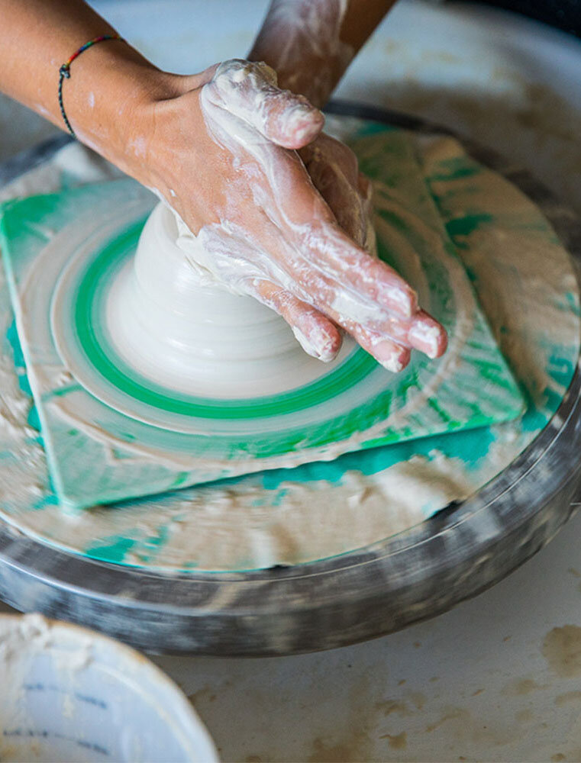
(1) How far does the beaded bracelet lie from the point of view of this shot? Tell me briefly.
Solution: The z-distance from the camera to the beaded bracelet is 61.6 centimeters.
